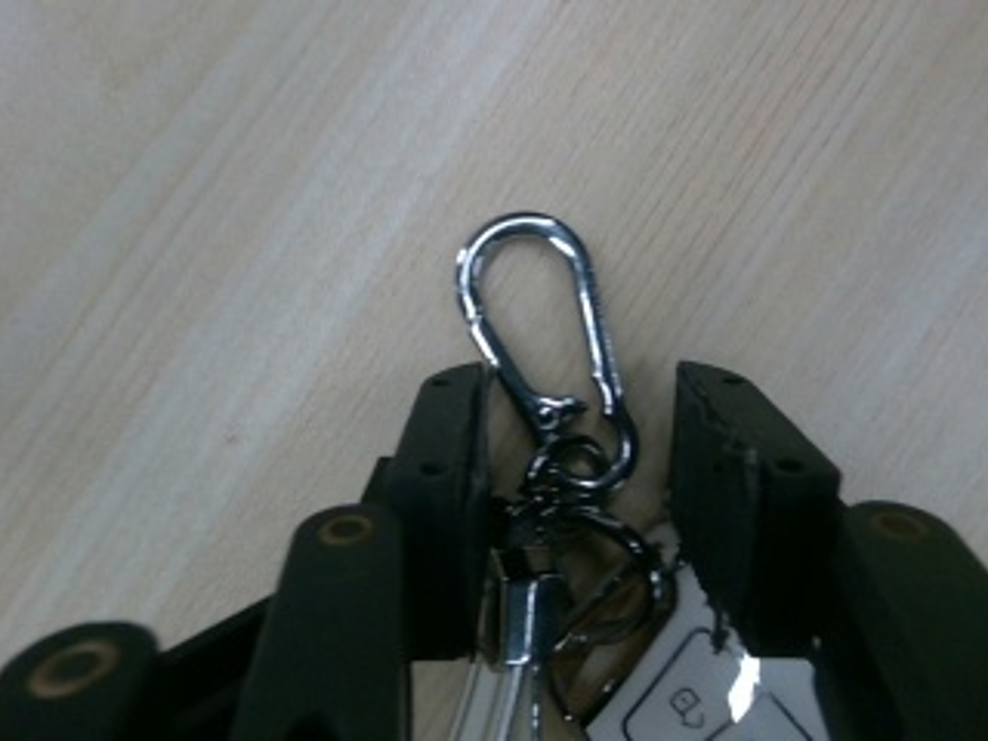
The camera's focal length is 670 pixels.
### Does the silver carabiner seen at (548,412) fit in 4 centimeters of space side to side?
yes

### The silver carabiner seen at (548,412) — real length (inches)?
1.8 inches

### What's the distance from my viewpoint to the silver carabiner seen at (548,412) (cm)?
10.6 centimeters

